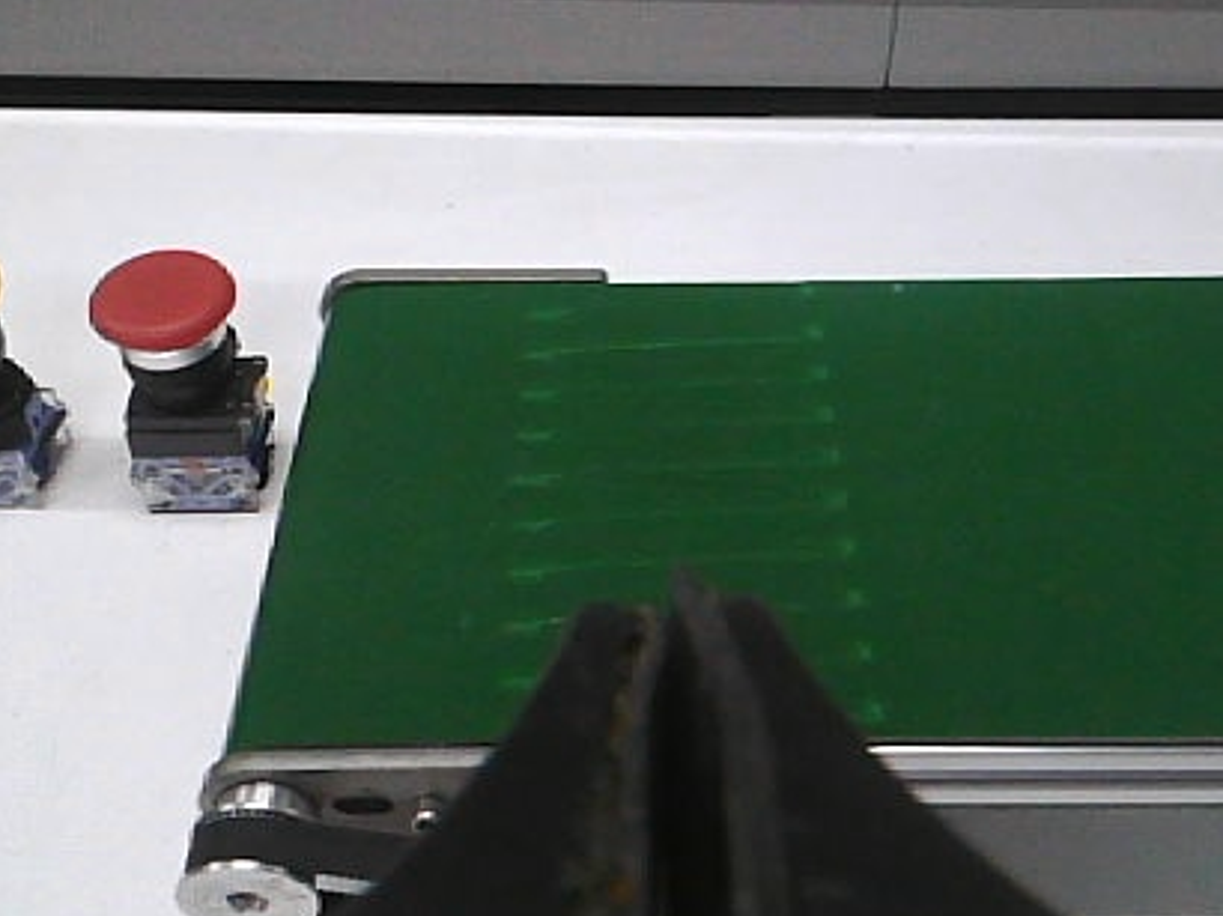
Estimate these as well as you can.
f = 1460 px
Input: Turning the picture a quarter turn counterclockwise, is the green conveyor belt seen at (1209, 508) then above or below the red mushroom-head button seen at (162, 299)?
Output: above
Input: Suppose the green conveyor belt seen at (1209, 508) stays put and the red mushroom-head button seen at (162, 299) gets nudged toward it. Seen from the camera, does the red mushroom-head button seen at (162, 299) slide right or left?
Output: right
Input: If the robot must leave behind whichever item appears nearer the top of the photo, which of the red mushroom-head button seen at (162, 299) or the green conveyor belt seen at (1209, 508) does it take?
Output: the green conveyor belt
